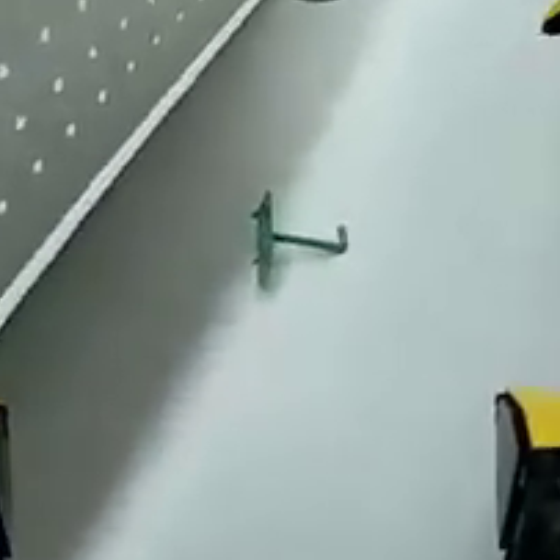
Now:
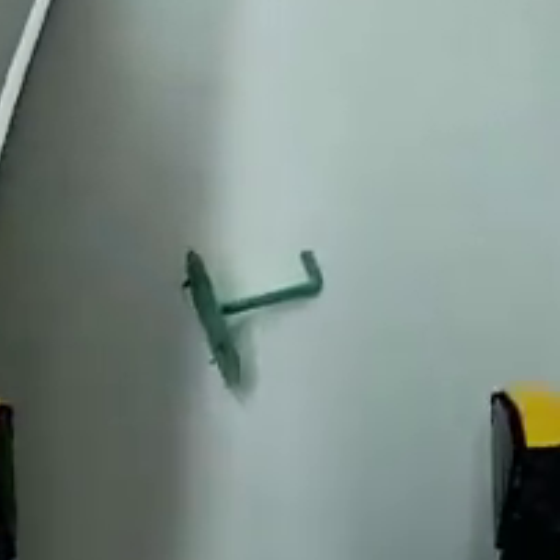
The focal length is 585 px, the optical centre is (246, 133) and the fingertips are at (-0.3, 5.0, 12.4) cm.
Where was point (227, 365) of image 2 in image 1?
[263, 272]
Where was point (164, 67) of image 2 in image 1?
[284, 105]
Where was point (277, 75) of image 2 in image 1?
[362, 125]
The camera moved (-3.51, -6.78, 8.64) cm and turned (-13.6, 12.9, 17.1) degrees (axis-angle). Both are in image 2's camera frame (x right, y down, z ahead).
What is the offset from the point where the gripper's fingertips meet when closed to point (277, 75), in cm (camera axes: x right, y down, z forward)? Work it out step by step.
Same point in image 1: (362, 125)
Lens distortion: small
With the camera's turn undone = (362, 125) rotated by (13.6, -12.9, -17.1) degrees = (203, -29)
Parallax in y = -29 - 75 = -104 px
Pixels from centre = -29 - 133 = -162 px
Depth = (focal length · move down - pixels from centre · move ahead) / parallax = (585 · (-6.78) - (-162) · 8.64) / (-104) = (-3966.3 - (-1399.68)) / (-104) = -2566.62 / (-104) = 24.7 cm
Right of the camera = (x - centre x) · depth / focal length = (277 - 246) · 24.7 / 585 = 1.3 cm
Down from the camera = (y - centre y) · depth / focal length = (75 - 133) · 24.7 / 585 = -2.4 cm
From the fingertips = (right, down, depth) - fingertips = (1.3, -2.4, 24.7) - (-0.3, 5.0, 12.4) = (1.6, -7.4, 12.3) cm
If I closed now, would that point be between the fingertips? no
